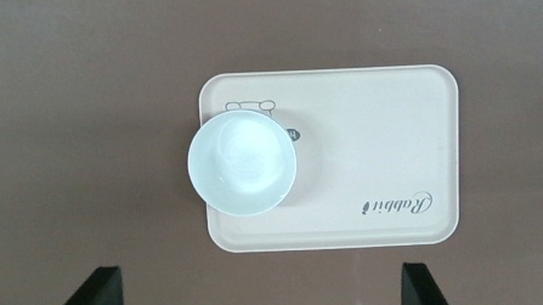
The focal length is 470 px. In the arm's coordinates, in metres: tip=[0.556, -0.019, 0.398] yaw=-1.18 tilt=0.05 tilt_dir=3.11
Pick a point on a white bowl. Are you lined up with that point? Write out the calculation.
White bowl: at (243, 161)
Going straight down, the gripper lands at: (292, 102)
Error right in the image ≈ -0.058 m
Error up in the image ≈ -0.065 m
Image right, in the arm's axes = (cos(yaw), sin(yaw)) = (cos(-1.18), sin(-1.18)) = (0.381, -0.925)
Image up, in the arm's axes = (-sin(yaw), cos(yaw)) = (0.925, 0.381)
Move = error right × image right + error up × image up = -0.058 × (0.381, -0.925) + (-0.065) × (0.925, 0.381) = (-0.082, 0.029) m
Target = tip + move = (0.556, -0.019) + (-0.082, 0.029) = (0.474, 0.010) m
Length of the move = √((-0.082)² + 0.029²) = 0.087 m
Lined up (within 0.02 m)? 0.087 ≥ 0.02, so no
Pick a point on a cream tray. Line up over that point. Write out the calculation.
Cream tray: at (388, 151)
Going straight down, the gripper lands at: (292, 102)
Error right in the image ≈ 0.115 m
Error up in the image ≈ -0.060 m
Image right, in the arm's axes = (cos(yaw), sin(yaw)) = (cos(-1.18), sin(-1.18)) = (0.381, -0.925)
Image up, in the arm's axes = (-sin(yaw), cos(yaw)) = (0.925, 0.381)
Move = error right × image right + error up × image up = 0.115 × (0.381, -0.925) + (-0.060) × (0.925, 0.381) = (-0.012, -0.129) m
Target = tip + move = (0.556, -0.019) + (-0.012, -0.129) = (0.544, -0.148) m
Length of the move = √((-0.012)² + (-0.129)²) = 0.130 m
Lined up before moving (within 0.02 m)? 0.130 ≥ 0.02, so no
